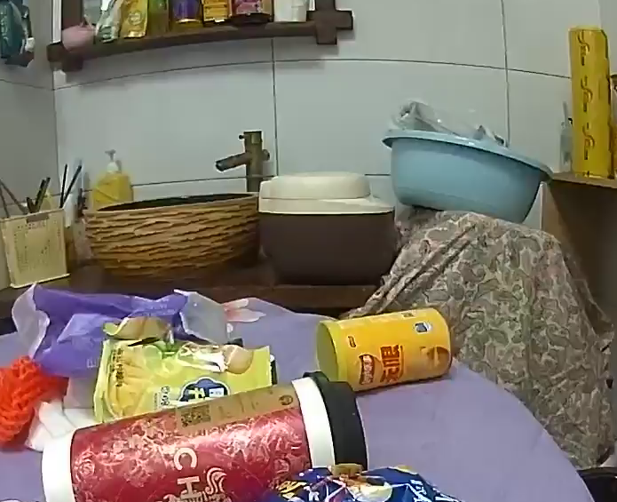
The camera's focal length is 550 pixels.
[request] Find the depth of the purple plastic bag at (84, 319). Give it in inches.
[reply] Approximately 15.0 in.
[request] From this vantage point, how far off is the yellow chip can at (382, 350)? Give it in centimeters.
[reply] Approximately 45.6 cm.
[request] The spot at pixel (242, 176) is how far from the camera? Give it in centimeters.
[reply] Approximately 136.1 cm.
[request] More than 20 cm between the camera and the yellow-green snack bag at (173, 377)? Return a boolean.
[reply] True
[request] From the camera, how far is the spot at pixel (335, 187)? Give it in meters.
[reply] Approximately 0.899 m.
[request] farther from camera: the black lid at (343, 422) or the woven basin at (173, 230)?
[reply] The woven basin.
